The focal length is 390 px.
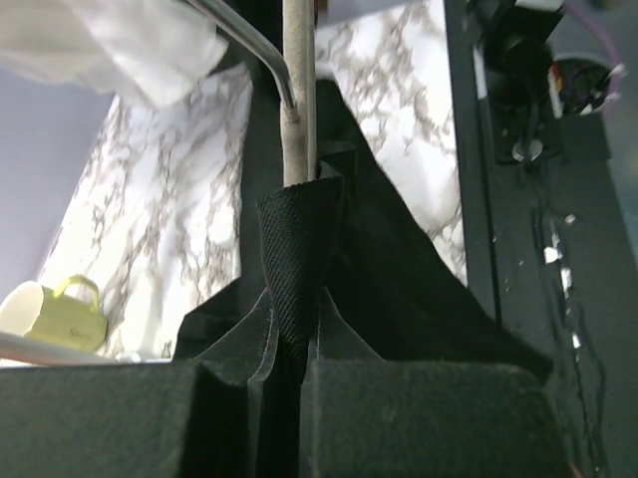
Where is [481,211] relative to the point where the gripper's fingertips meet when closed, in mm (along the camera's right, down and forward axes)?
(189, -55, 294)

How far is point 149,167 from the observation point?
2.307 feet

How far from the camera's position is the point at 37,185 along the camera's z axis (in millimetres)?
708

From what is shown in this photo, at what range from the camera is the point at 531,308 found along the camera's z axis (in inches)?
15.02

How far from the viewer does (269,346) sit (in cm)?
8.7

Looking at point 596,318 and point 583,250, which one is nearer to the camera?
point 596,318

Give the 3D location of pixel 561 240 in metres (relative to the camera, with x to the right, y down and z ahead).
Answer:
(0.245, -0.003, 0.395)

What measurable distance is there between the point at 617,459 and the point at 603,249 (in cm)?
18.5

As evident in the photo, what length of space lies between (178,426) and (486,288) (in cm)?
41.7

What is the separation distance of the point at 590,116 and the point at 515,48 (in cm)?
14.1

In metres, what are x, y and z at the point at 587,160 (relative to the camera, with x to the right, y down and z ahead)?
(0.289, -0.090, 0.419)

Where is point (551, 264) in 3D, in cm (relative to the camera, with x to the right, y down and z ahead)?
(23.2, 2.1, 39.1)

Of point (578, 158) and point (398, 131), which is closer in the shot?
point (578, 158)

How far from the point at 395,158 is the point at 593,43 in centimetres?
27.9

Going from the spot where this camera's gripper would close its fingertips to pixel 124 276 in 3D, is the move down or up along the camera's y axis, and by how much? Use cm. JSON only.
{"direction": "down", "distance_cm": 3.2}

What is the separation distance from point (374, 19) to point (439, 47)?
0.148 meters

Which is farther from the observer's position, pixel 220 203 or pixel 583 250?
pixel 220 203

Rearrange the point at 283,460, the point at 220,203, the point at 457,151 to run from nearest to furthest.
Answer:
the point at 283,460 < the point at 457,151 < the point at 220,203

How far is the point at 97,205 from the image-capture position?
2.338 ft

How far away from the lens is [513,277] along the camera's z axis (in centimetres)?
40.0

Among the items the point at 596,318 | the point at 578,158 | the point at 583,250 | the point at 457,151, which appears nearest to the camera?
the point at 596,318

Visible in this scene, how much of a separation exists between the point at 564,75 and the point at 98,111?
0.864m

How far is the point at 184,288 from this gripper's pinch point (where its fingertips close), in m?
0.445

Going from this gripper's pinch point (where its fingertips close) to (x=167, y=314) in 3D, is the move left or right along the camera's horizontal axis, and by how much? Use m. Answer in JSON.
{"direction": "left", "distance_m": 0.207}

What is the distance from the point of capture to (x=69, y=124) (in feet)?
2.538

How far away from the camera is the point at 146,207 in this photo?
0.659m

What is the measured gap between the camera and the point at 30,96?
712 mm
